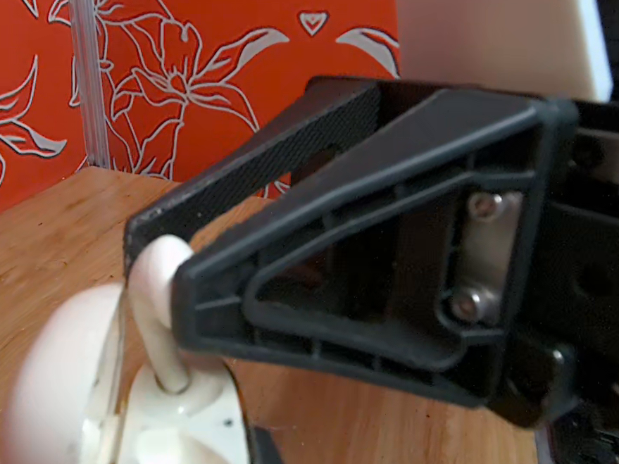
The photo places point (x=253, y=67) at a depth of 77.2 cm.
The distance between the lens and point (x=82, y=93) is 84.7 cm.
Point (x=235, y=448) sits 7.8 cm from the camera.
